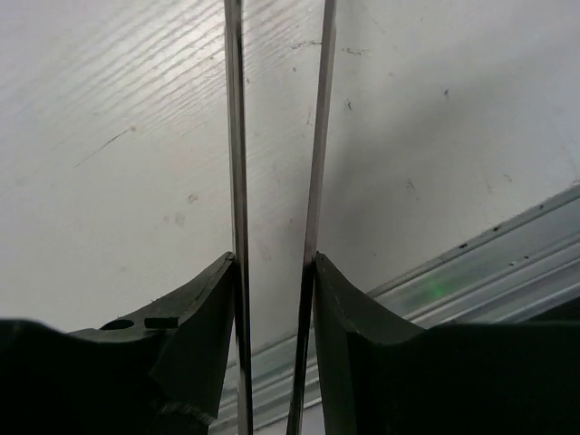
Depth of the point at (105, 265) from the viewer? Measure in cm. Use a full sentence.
In camera coordinates, the point at (105, 265) has a depth of 21.6 centimeters.
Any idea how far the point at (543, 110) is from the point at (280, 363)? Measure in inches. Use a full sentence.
The point at (280, 363) lies at a distance from the point at (543, 110) of about 8.5 inches.
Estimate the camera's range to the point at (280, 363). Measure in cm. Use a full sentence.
The distance from the camera to the point at (280, 363) is 23.9 centimeters.
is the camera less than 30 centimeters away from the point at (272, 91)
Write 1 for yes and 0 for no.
1
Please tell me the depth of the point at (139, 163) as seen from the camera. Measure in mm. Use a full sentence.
From the lens, the point at (139, 163) is about 195 millimeters away.
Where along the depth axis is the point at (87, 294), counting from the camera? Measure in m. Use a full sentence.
The point at (87, 294) has a depth from the camera of 0.222 meters.
